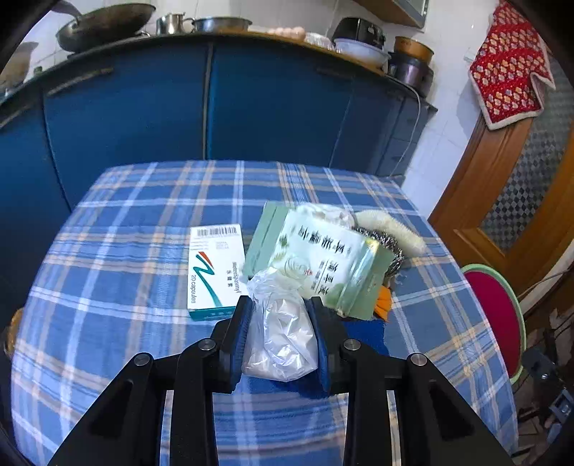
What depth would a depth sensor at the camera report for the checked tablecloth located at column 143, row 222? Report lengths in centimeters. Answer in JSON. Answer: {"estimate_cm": 21.9}
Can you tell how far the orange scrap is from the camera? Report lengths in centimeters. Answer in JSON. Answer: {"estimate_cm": 18.7}
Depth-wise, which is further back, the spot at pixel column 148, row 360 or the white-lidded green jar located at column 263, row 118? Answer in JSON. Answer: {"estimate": null}
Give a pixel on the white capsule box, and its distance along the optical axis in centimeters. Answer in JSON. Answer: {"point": [215, 269], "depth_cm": 17.1}
